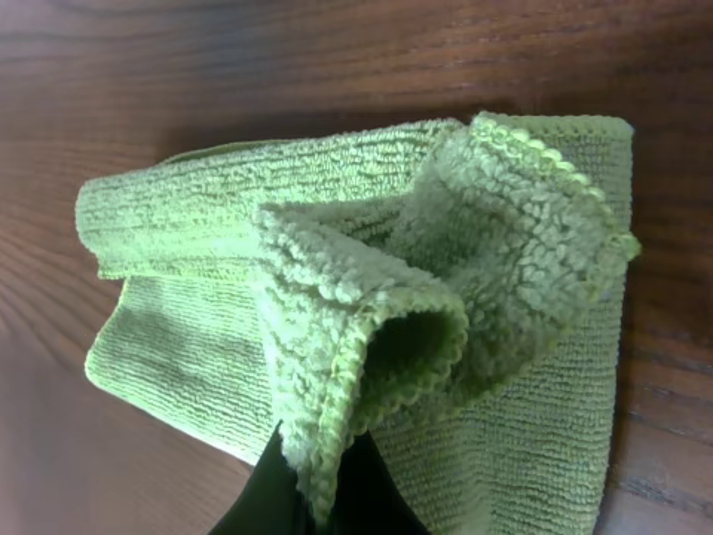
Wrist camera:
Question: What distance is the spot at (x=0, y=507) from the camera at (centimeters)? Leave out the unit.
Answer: 33.4

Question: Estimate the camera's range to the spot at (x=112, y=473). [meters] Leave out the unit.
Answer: 0.250

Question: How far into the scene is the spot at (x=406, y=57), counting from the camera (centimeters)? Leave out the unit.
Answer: 15.7

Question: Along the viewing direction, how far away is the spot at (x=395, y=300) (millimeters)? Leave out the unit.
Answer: 72

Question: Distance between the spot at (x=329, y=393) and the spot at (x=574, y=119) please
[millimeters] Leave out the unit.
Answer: 93

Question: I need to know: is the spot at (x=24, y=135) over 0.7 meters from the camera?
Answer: no

